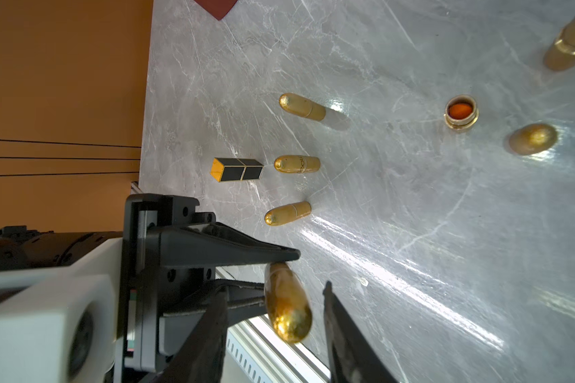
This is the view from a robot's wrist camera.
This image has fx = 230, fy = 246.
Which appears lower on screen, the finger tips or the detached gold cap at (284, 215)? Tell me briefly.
In the camera image, the finger tips appear lower than the detached gold cap at (284, 215).
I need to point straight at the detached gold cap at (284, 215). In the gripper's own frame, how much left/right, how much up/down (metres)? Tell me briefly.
It's 0.007 m right and 0.058 m down.
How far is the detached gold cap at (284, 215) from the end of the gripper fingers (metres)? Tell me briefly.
Estimated at 0.153 m.
